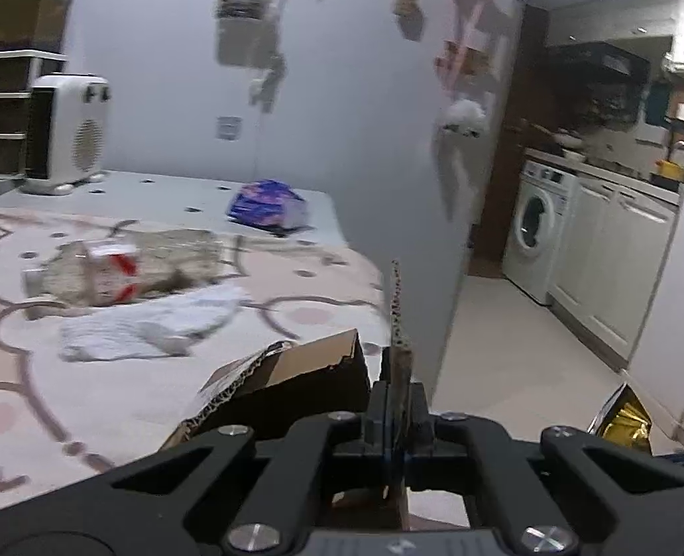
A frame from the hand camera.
**i need the depth for the spot at <107, 54>
Answer in a sentence.**
I'd say 105.9 cm.

**The spot at <452, 338> to the spot at <455, 294>, how far? Tell me briefly.**
~94.0 cm

**Now find how far the spot at <154, 522> is from the spot at <107, 54>. Answer in a sentence.**
They're about 129.2 cm apart.

**Work out how far the spot at <452, 338> is from the camera's viewpoint. Answer in a sentence.**
It's 226.1 cm away.

